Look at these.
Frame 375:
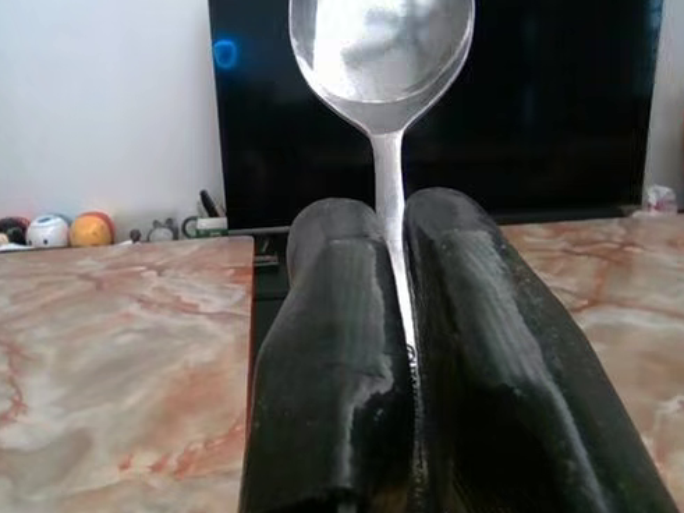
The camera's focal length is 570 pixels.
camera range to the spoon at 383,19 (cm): 11
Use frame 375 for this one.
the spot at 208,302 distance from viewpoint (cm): 65
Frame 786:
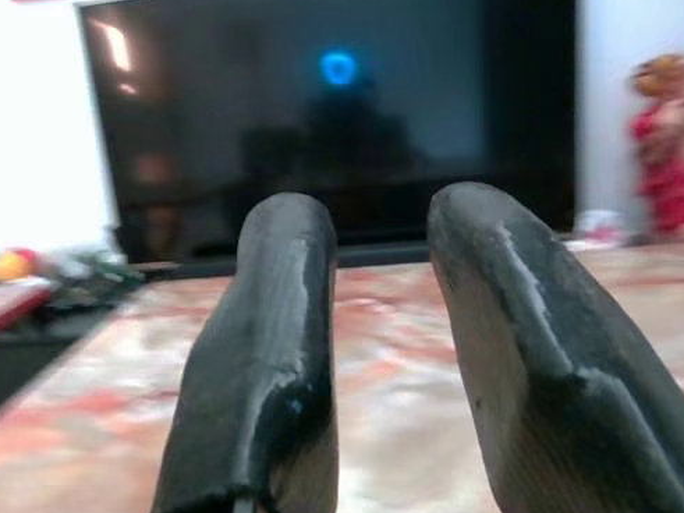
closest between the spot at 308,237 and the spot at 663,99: spot at 308,237
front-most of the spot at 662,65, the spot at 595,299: spot at 595,299
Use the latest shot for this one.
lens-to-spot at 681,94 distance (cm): 111
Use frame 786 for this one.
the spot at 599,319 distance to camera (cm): 7
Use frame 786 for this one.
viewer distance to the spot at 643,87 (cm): 117
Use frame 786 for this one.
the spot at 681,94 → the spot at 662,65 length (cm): 9
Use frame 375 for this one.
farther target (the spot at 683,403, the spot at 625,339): spot at 625,339
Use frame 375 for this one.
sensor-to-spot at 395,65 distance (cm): 11
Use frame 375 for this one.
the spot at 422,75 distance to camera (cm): 11
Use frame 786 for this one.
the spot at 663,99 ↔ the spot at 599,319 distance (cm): 128
